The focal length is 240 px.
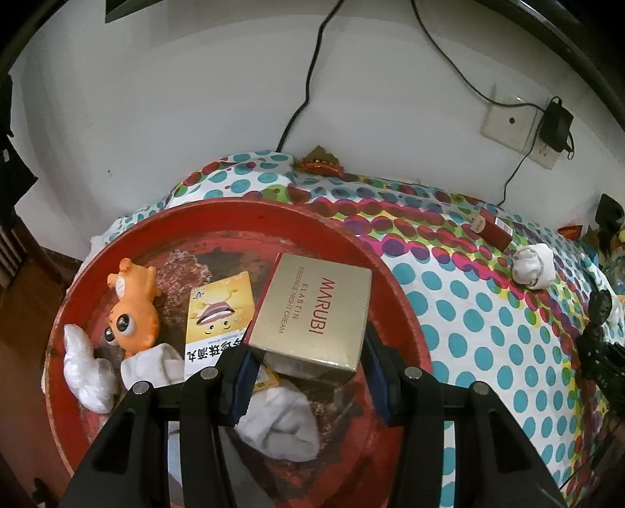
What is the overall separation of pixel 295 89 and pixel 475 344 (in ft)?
1.22

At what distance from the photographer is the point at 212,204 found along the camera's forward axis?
0.765 ft

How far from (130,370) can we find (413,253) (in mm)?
275

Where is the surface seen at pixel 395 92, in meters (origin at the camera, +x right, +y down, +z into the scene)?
(0.112, -0.228, 0.243)

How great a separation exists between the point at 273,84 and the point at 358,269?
307 mm

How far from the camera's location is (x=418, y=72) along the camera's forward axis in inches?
8.33

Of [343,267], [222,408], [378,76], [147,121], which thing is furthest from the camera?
[147,121]

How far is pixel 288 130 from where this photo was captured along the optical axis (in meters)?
0.32

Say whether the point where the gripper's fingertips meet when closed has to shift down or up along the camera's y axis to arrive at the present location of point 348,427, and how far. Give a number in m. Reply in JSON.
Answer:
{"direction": "down", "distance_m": 0.081}

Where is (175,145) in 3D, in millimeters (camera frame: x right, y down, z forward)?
(-248, -219, 349)

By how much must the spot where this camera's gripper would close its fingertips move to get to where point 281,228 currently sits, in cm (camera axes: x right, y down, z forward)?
(-3.0, -7.3, 11.3)

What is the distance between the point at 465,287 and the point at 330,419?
19.2 centimetres

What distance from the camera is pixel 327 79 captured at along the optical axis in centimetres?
24.8

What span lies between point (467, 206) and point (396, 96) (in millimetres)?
200

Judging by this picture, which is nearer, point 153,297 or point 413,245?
point 153,297

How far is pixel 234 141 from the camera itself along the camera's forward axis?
0.34 meters

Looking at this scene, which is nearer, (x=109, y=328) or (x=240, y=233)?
(x=109, y=328)

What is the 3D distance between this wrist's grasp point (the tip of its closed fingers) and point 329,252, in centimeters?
10.7

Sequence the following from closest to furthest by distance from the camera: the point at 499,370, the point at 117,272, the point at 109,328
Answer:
1. the point at 109,328
2. the point at 499,370
3. the point at 117,272

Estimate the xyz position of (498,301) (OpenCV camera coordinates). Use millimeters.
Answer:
(212, 41, 210)

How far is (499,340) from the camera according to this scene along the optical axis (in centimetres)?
18.1

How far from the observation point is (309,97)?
0.888 ft

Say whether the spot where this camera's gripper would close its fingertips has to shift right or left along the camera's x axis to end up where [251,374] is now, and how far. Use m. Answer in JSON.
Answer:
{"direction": "left", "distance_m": 0.023}

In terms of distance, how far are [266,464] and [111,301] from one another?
220 millimetres

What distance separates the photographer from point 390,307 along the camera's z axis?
178 millimetres

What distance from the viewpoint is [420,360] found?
0.451 ft

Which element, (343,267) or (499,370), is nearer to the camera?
(343,267)
